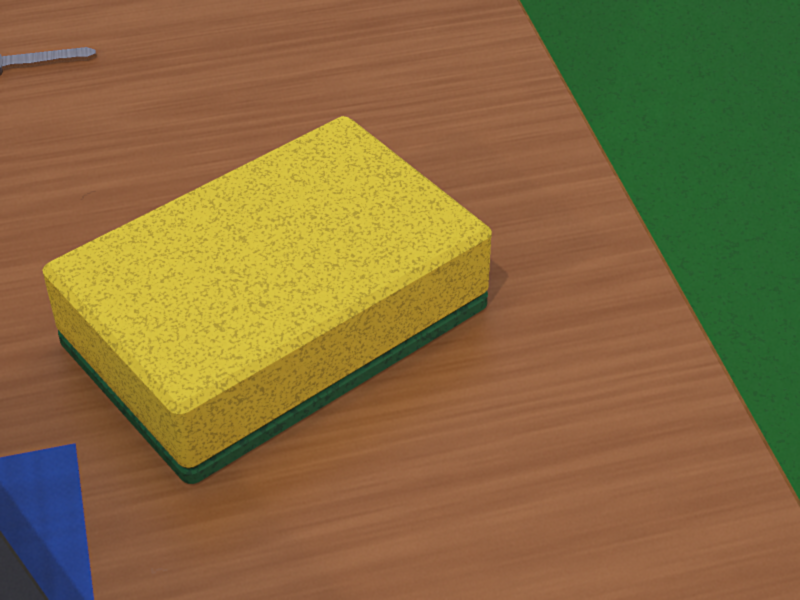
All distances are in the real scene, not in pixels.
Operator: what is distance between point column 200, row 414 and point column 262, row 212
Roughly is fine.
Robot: 3 inches
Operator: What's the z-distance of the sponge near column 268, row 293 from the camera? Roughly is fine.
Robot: 15 inches
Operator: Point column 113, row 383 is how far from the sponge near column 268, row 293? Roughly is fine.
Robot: 2 inches
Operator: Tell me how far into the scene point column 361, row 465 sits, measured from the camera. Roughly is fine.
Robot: 15 inches
